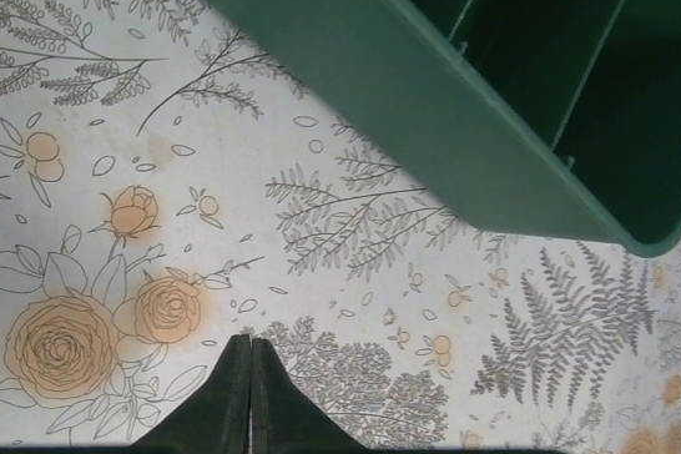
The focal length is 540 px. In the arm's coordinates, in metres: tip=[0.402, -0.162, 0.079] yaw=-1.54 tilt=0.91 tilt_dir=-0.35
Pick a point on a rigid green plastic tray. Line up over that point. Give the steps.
Rigid green plastic tray: at (548, 87)
Where the gripper would land: (180, 319)
Error right in the image ≈ 0.132 m
Error up in the image ≈ 0.092 m
Image right, in the arm's axes = (cos(yaw), sin(yaw)) = (cos(-1.54), sin(-1.54)) = (0.031, -1.000)
Image up, in the arm's axes = (-sin(yaw), cos(yaw)) = (1.000, 0.031)
Move = error right · image right + error up · image up = 0.132 · (0.031, -1.000) + 0.092 · (1.000, 0.031) = (0.096, -0.129) m
Goal = tip + move = (0.402, -0.162) + (0.096, -0.129) = (0.498, -0.291) m
Distance to move = √(0.096² + (-0.129)²) = 0.161 m
Lined up to begin with (within 0.02 m)? 0.161 ≥ 0.02, so no
